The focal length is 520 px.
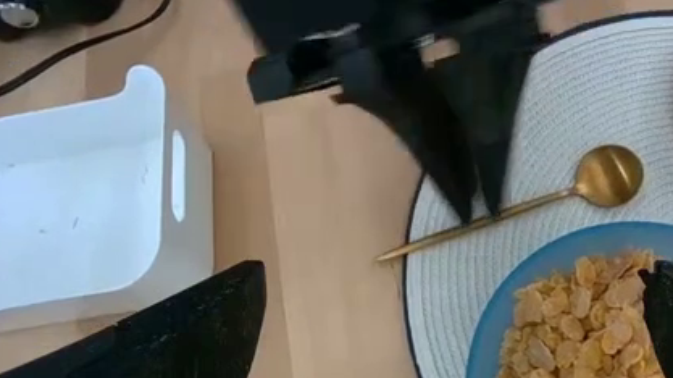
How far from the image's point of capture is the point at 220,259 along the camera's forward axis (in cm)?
36.7

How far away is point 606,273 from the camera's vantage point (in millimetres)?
267

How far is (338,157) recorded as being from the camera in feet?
1.231

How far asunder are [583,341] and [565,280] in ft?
0.118

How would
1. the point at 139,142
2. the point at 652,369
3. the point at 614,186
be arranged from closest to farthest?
the point at 652,369, the point at 614,186, the point at 139,142

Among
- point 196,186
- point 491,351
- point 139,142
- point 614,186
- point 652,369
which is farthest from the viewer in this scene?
point 139,142

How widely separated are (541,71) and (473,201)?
175 millimetres

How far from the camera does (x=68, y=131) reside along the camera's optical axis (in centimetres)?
39.4

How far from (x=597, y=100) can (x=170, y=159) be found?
0.281 meters

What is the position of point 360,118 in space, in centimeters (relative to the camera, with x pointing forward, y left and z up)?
(38.3, -1.9, 5.1)

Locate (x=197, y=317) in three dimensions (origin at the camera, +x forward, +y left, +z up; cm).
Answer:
(8.3, 2.1, -2.0)

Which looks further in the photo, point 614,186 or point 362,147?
point 362,147

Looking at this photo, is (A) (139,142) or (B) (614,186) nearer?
(B) (614,186)

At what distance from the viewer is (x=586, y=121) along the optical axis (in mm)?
339

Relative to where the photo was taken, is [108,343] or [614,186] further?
[614,186]

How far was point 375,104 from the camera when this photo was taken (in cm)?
22.6

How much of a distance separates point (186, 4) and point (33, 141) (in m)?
0.163

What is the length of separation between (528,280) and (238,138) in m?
0.235

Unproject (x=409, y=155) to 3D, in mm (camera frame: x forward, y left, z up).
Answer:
(364, -51, 23)

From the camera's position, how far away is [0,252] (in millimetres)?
401

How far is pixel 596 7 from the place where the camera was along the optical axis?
372mm

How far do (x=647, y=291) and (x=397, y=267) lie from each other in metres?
0.242

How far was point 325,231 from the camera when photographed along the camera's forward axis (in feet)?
1.172
